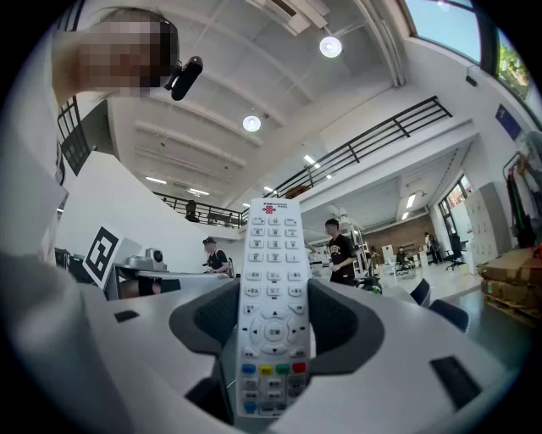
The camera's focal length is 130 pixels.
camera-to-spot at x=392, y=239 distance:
453 cm
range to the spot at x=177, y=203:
433 cm
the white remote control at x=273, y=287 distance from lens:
8 cm
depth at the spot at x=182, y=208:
450 cm
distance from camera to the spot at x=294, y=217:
11 cm
